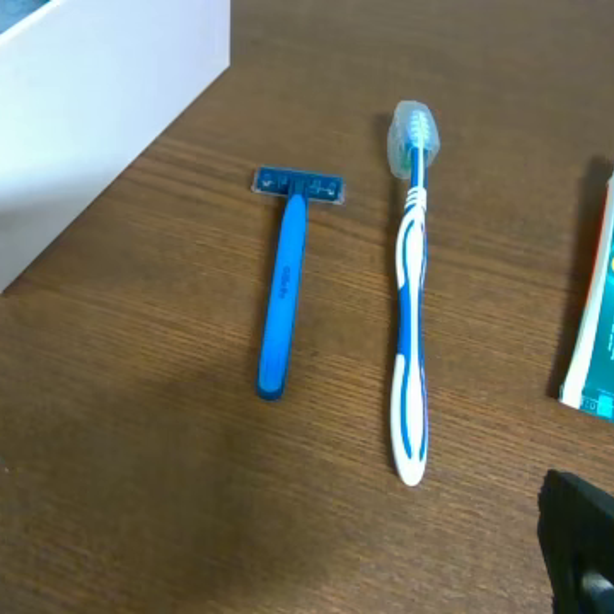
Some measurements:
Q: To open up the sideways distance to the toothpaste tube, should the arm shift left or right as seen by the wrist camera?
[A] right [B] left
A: B
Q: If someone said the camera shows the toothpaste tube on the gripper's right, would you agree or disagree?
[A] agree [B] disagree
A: A
